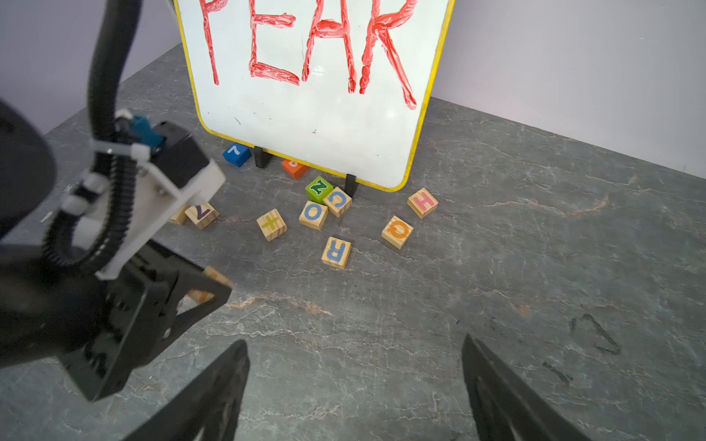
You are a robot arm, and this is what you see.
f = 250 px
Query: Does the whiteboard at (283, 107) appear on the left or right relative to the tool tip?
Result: left
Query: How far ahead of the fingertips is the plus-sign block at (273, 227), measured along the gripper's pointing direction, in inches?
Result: 8.7 in
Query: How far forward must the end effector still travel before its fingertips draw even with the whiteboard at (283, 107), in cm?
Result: 30.1 cm
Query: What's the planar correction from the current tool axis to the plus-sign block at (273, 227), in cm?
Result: left: 10.9 cm; down: 7.1 cm
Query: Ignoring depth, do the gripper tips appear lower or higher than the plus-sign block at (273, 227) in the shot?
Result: lower
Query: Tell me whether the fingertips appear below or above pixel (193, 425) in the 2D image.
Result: above
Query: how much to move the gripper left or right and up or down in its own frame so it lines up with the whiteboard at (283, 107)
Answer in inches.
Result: left: 3.9 in; up: 2.4 in
